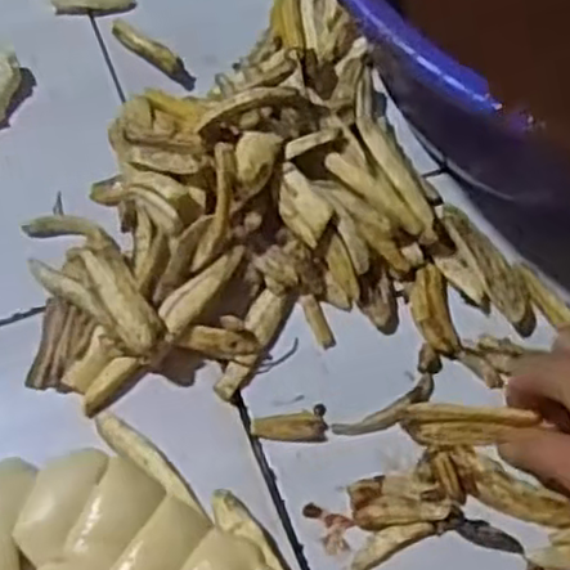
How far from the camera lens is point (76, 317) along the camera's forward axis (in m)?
0.47

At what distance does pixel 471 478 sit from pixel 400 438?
39mm

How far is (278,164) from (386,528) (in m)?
0.19

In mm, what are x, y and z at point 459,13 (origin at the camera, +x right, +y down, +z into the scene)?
(101, -157, 507)

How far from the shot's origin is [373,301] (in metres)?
0.46

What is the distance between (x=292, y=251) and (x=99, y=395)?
0.411ft

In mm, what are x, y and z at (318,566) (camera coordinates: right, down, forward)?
(16, 133, 413)

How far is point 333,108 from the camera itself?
48.7 cm

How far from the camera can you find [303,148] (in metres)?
0.47

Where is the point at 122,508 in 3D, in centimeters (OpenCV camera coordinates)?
(-7.7, 10.6, 41.1)

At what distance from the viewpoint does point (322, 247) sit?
1.509 feet

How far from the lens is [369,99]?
51.6 cm

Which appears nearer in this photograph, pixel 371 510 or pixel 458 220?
pixel 371 510

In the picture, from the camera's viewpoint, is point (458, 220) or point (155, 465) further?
point (458, 220)

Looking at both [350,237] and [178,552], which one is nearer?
[178,552]

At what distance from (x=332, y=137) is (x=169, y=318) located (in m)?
0.13

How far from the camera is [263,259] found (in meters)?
0.46

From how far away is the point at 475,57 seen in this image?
506mm

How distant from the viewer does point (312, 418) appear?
0.44 meters

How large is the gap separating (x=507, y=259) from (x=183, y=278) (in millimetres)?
179

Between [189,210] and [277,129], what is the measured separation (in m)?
0.07
